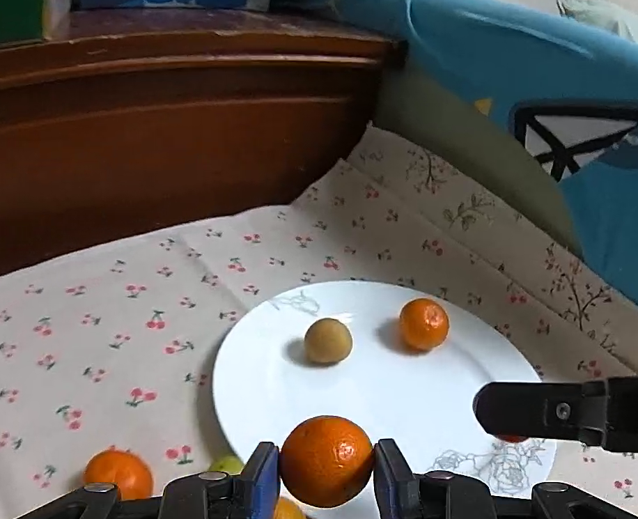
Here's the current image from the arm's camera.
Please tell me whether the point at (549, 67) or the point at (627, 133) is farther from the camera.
Farther: the point at (549, 67)
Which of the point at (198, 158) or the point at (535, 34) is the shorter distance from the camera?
It looks like the point at (535, 34) is nearer.
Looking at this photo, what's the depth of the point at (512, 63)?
35.8 centimeters or so.
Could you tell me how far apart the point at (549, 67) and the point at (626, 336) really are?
Just about 19.6 centimeters.
